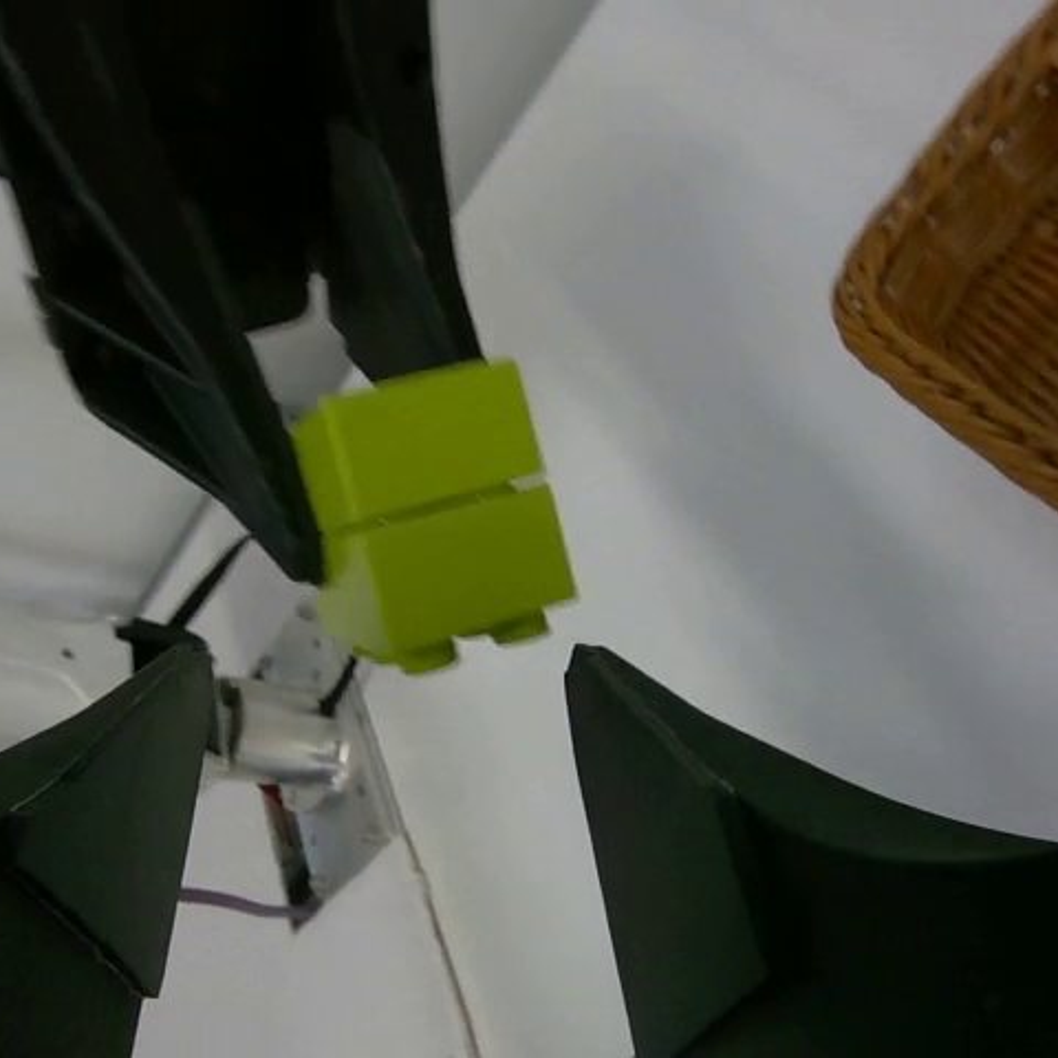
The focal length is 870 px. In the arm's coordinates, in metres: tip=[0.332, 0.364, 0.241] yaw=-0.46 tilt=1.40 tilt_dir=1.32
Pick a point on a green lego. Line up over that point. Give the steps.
Green lego: at (444, 552)
Going straight down, the gripper lands at: (965, 799)
Offset right in the picture: about 0.026 m, ignoring height (the point only appears left of the landing spot because of the viewpoint)
Offset up in the picture: about 0.009 m
Picture right, in the arm's axes = (cos(yaw), sin(yaw)) = (cos(-0.46), sin(-0.46)) = (0.896, -0.444)
Picture up, in the arm's axes = (-sin(yaw), cos(yaw)) = (0.444, 0.896)
Move = offset right * picture right + offset up * picture up = 0.026 * (0.896, -0.444) + 0.009 * (0.444, 0.896) = (0.027, -0.003) m
Target = tip + move = (0.332, 0.364) + (0.027, -0.003) = (0.359, 0.361) m
Length of the move = sqrt(0.027^2 + (-0.003)^2) = 0.027 m
Lined up before moving (within 0.02 m)? 0.027 >= 0.02, so no
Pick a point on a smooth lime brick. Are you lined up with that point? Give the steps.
Smooth lime brick: at (428, 439)
Going straight down, the gripper lands at: (965, 799)
Offset right in the picture: about 0.030 m, ignoring height (the point only appears left of the landing spot because of the viewpoint)
Offset up in the picture: about 0.024 m
Picture right, in the arm's axes = (cos(yaw), sin(yaw)) = (cos(-0.46), sin(-0.46)) = (0.896, -0.444)
Picture up, in the arm's axes = (-sin(yaw), cos(yaw)) = (0.444, 0.896)
Move = offset right * picture right + offset up * picture up = 0.030 * (0.896, -0.444) + 0.024 * (0.444, 0.896) = (0.038, 0.008) m
Target = tip + move = (0.332, 0.364) + (0.038, 0.008) = (0.370, 0.372) m
Length of the move = sqrt(0.038^2 + 0.008^2) = 0.039 m
Lined up (within 0.02 m)? 0.039 >= 0.02, so no
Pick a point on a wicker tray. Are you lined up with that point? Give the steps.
Wicker tray: at (964, 296)
Going straight down, the gripper lands at: (965, 799)
Offset right in the picture: about 0.054 m
Offset up in the picture: about 0.173 m
Picture right, in the arm's axes = (cos(yaw), sin(yaw)) = (cos(-0.46), sin(-0.46)) = (0.896, -0.444)
Picture up, in the arm's axes = (-sin(yaw), cos(yaw)) = (0.444, 0.896)
Move = offset right * picture right + offset up * picture up = 0.054 * (0.896, -0.444) + 0.173 * (0.444, 0.896) = (0.125, 0.131) m
Target = tip + move = (0.332, 0.364) + (0.125, 0.131) = (0.457, 0.495) m
Length of the move = sqrt(0.125^2 + 0.131^2) = 0.181 m
Lined up (within 0.02 m)? 0.181 >= 0.02, so no
